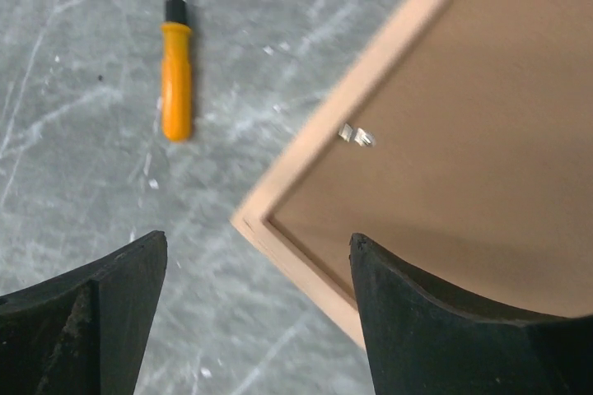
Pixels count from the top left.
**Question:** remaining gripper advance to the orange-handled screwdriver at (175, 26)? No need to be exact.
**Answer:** about 14cm

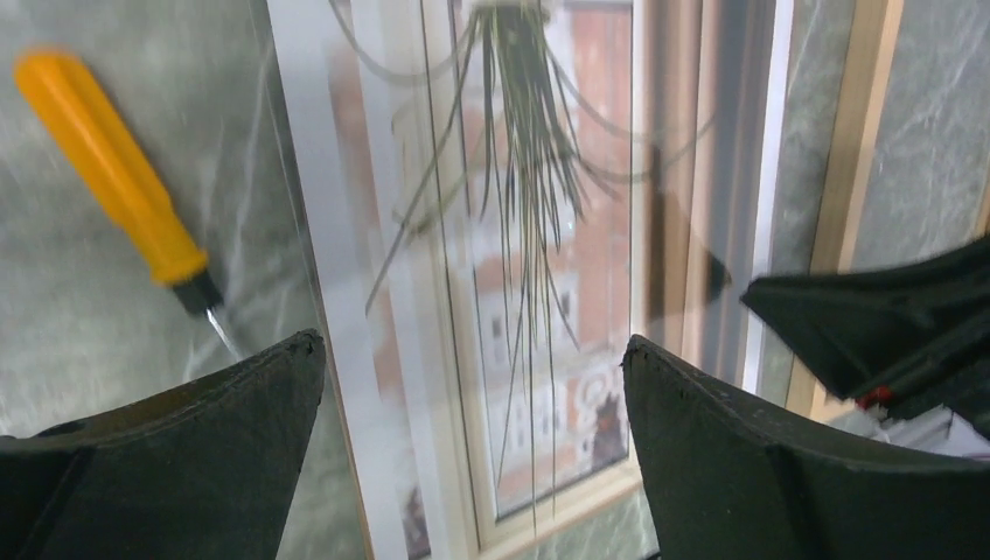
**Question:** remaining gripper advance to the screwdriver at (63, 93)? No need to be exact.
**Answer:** about 5cm

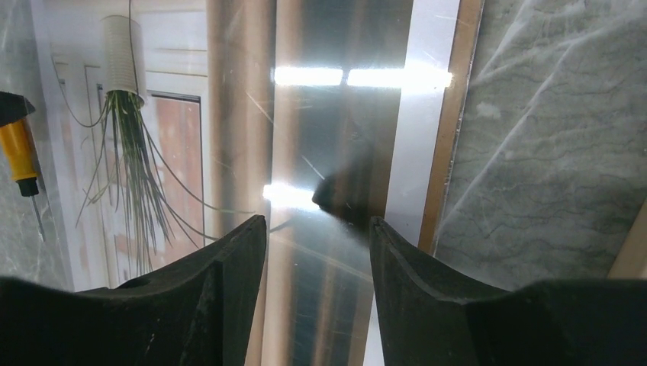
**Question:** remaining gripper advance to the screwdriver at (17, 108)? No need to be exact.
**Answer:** about 12cm

